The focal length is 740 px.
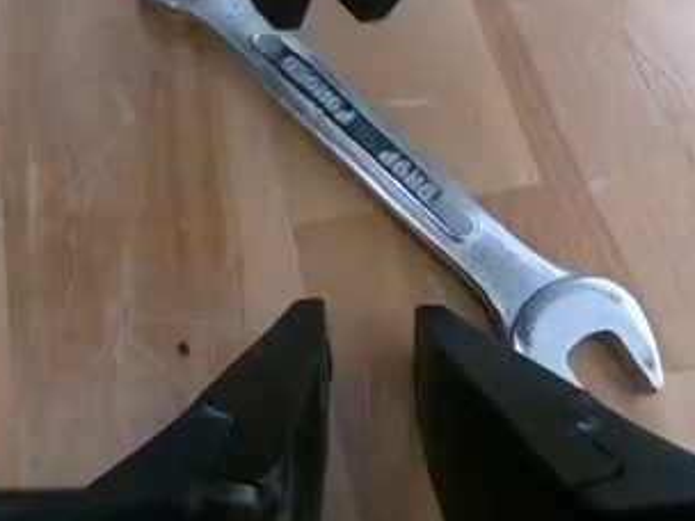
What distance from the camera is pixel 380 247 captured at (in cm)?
11.4

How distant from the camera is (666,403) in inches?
4.35

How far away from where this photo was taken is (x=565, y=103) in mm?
128

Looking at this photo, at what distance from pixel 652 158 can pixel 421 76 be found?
0.134 ft

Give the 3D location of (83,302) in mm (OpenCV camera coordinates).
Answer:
(-39, 6, 107)

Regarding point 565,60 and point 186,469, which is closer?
point 186,469

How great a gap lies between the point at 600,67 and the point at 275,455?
0.324 feet

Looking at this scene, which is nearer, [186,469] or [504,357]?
[186,469]

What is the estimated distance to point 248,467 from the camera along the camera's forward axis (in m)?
0.062

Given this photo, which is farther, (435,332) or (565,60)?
(565,60)

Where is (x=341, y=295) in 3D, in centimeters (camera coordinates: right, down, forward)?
(-0.1, 0.5, 11.1)

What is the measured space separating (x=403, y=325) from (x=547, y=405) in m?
0.036

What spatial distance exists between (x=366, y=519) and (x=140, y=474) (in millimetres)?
49

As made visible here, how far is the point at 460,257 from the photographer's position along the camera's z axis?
111mm

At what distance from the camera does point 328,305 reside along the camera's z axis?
0.110m

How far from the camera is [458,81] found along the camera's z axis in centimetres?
12.8

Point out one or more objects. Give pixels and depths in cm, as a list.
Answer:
- silver wrench [380, 165]: 11.5 cm

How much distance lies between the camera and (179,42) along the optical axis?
0.123 meters
